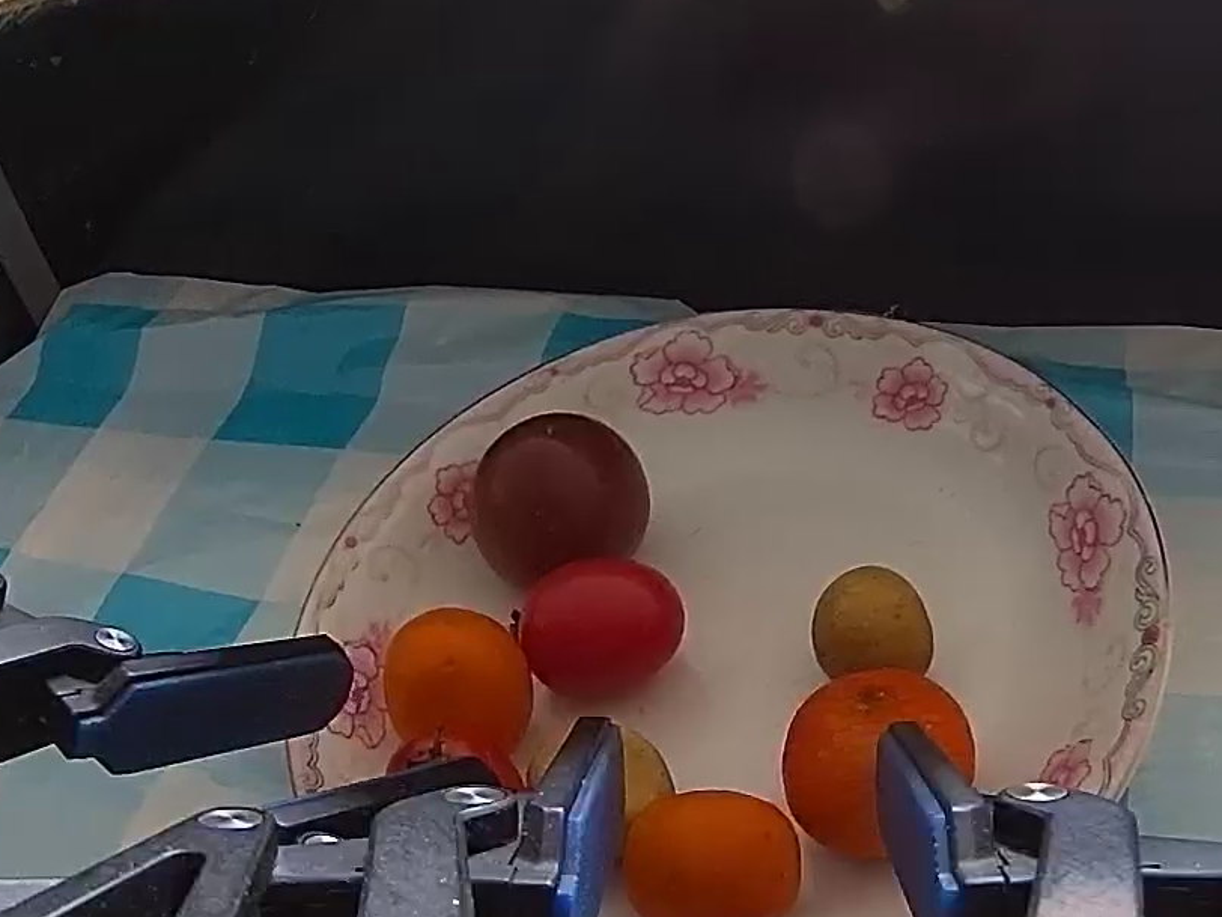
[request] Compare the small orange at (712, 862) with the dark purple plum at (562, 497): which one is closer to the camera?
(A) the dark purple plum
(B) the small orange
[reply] (B)
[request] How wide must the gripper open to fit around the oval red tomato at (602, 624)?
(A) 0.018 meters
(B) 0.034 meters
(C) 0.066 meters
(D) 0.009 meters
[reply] (B)
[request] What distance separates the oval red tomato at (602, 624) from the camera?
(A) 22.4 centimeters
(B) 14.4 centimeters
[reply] (A)
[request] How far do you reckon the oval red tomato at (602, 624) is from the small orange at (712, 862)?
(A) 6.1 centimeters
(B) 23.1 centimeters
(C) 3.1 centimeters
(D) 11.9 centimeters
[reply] (A)
